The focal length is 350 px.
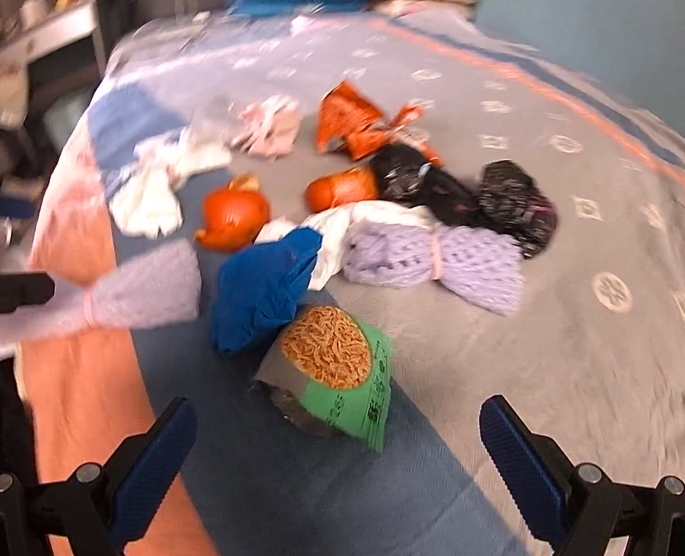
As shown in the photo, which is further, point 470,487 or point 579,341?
point 579,341

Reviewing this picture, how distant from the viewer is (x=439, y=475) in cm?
15.6

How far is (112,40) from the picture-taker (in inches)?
43.28

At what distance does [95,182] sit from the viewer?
1.007ft

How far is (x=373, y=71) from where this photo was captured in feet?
1.817

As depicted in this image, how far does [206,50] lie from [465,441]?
1.023 metres

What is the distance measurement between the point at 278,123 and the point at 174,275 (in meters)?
0.227

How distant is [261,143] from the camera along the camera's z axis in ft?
1.104

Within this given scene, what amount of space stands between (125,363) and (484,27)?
210.3 centimetres

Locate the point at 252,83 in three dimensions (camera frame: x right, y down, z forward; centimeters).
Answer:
(-15.2, -33.3, 52.0)

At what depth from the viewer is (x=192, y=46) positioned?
0.830 m

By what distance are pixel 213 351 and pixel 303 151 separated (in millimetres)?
248

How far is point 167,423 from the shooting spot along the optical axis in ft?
0.288

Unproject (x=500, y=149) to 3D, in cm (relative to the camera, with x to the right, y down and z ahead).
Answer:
(19.8, -16.4, 39.1)

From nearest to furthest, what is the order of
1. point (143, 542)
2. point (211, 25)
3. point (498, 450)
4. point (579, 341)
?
point (498, 450) → point (143, 542) → point (579, 341) → point (211, 25)

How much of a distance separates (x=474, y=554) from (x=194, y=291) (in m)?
0.214

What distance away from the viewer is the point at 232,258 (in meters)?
0.196

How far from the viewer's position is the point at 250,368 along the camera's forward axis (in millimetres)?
193

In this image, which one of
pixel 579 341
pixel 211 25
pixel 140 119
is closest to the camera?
pixel 579 341

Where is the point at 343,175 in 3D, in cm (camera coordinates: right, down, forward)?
(0.1, -8.4, 28.0)

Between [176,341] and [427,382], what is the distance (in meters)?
0.155

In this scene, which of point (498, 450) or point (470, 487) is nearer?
point (498, 450)

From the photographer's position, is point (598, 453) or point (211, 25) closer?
point (598, 453)
